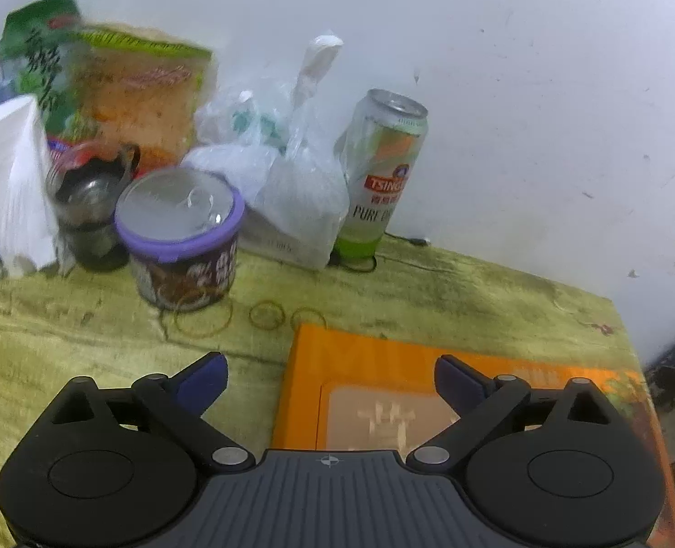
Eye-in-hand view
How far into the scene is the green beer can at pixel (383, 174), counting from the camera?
26.9cm.
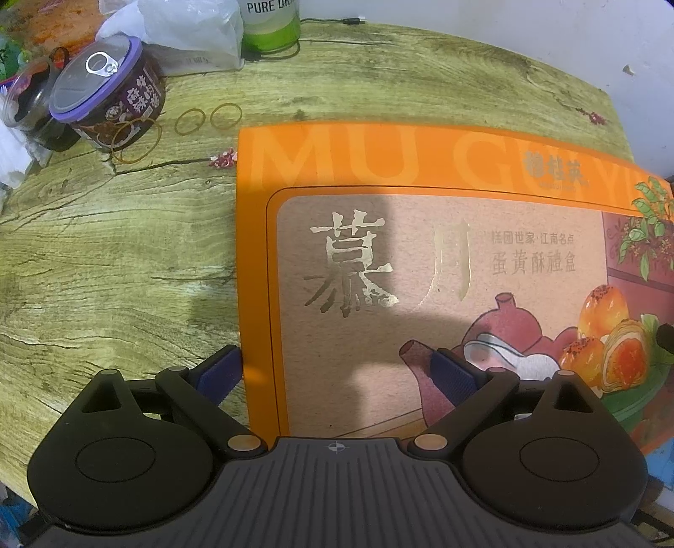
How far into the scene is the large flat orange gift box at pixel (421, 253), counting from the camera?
14.0cm.
